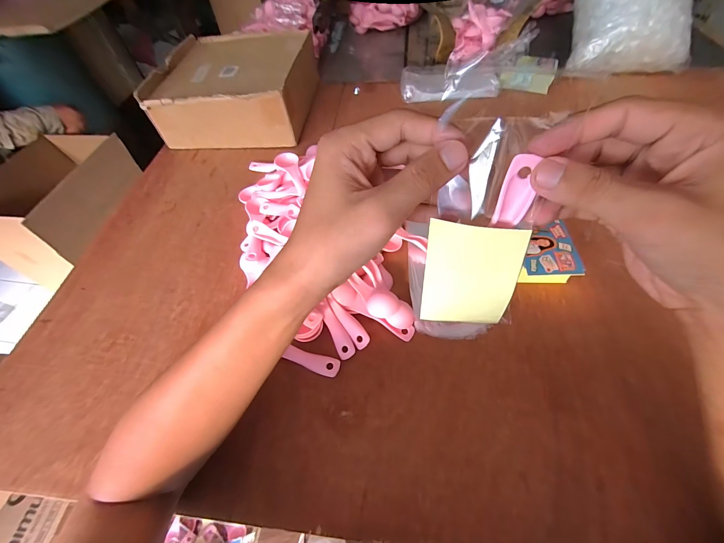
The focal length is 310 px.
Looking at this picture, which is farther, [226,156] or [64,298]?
[226,156]

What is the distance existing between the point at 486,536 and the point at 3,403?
50.3 centimetres

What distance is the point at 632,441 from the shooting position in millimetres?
279

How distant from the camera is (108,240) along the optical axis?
47.7 centimetres

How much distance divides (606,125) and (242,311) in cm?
22.0

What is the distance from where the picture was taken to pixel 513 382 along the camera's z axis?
313 mm

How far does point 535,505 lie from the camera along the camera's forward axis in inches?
10.17

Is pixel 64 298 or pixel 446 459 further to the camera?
pixel 64 298

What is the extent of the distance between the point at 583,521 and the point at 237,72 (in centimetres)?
79.7

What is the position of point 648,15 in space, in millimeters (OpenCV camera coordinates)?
(494, -441, 541)

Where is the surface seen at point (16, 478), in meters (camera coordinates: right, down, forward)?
(-0.330, 0.198, 0.300)

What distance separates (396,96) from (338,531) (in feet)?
2.434

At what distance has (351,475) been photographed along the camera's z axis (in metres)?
0.279

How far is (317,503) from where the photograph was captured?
0.271 m

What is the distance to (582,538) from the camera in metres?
0.247

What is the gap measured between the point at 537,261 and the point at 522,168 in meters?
0.215

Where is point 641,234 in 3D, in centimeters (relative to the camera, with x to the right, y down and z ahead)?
(12.6, -1.7, 14.1)

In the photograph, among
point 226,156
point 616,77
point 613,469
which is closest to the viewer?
point 613,469

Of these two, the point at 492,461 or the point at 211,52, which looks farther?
the point at 211,52

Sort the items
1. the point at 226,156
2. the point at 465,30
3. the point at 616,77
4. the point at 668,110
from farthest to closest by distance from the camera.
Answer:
the point at 465,30 > the point at 616,77 > the point at 226,156 > the point at 668,110

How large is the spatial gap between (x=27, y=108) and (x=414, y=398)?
2594 mm

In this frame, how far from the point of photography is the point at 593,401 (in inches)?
11.82

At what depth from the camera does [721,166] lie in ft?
0.441
